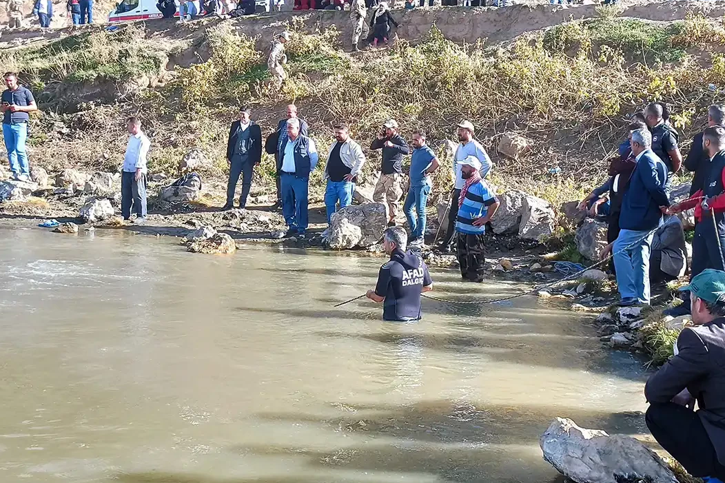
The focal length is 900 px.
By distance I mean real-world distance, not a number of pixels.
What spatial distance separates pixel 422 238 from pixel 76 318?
578 centimetres

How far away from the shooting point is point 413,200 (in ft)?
43.5

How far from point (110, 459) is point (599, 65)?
16.0m

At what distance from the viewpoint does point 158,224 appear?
15.4 metres

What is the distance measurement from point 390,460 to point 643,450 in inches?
61.7

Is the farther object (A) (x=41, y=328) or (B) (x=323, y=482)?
(A) (x=41, y=328)

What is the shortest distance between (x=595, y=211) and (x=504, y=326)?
7.14 ft

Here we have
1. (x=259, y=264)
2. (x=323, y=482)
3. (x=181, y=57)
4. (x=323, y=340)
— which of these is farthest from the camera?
(x=181, y=57)

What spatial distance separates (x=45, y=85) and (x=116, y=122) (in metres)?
3.32

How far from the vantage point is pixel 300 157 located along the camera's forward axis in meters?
14.0

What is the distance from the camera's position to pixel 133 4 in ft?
93.1

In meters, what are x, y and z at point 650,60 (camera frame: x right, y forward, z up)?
(6.05, 18.79, 3.79)

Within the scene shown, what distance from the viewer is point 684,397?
4692 mm

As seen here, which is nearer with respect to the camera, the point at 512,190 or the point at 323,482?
the point at 323,482

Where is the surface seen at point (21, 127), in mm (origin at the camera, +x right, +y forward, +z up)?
(-6401, 17053, 2132)

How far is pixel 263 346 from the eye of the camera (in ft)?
27.3

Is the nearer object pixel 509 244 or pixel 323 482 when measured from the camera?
pixel 323 482

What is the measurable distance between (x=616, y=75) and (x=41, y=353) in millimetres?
13864

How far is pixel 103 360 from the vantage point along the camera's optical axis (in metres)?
7.79

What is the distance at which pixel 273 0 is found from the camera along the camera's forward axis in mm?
29631

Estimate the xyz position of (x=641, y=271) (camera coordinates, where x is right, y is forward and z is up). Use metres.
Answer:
(2.80, 8.99, -0.30)

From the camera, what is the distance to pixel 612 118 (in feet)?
56.9

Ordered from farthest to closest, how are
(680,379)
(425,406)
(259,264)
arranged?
(259,264)
(425,406)
(680,379)
